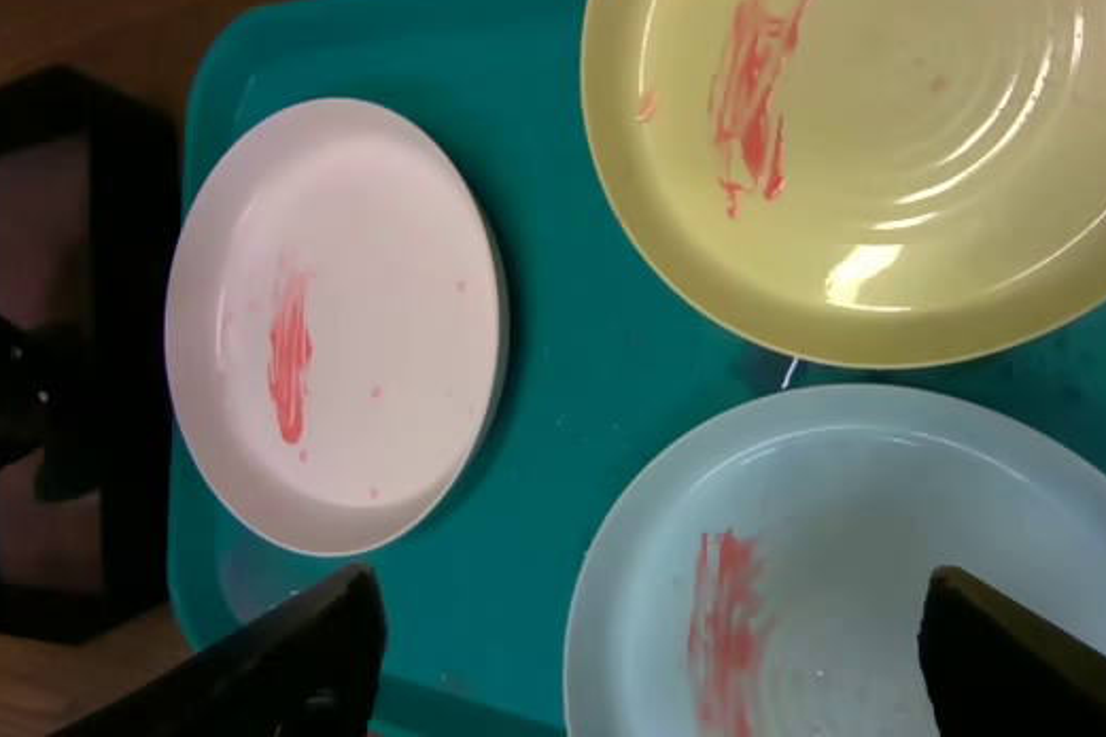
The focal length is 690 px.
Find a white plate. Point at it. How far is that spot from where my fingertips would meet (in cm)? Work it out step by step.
Where the fingertips would meet: at (648, 605), depth ≈ 9.5 cm
White plate: at (338, 311), depth ≈ 29.8 cm
Ahead = object depth − fingertip depth = 29.8 − 9.5 = 20.3 cm
Right of the fingertips ≈ -13.5 cm
Down from the fingertips ≈ -5.3 cm
Total distance = √(ahead² + right² + down²) = √(20.3² + (-13.5)² + (-5.3)²) = 24.9 cm
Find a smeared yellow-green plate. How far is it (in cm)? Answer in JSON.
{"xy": [913, 151], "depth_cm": 20.5}
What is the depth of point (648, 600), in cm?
23.5
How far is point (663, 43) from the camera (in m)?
0.229
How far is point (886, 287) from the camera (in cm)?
20.8
